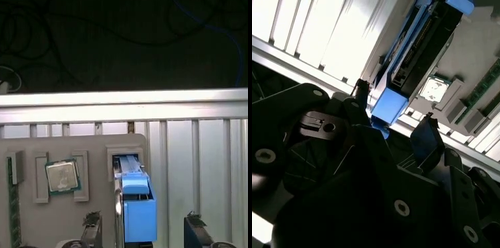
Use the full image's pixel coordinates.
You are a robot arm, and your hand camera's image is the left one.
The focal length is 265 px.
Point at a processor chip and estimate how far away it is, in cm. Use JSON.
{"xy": [61, 176], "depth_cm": 30.1}
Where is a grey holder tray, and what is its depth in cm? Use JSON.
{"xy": [0, 148], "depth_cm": 31.0}
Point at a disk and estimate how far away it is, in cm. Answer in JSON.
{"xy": [136, 207], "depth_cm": 16.4}
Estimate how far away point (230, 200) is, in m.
0.33
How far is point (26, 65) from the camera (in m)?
1.12
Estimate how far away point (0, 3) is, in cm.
111.6
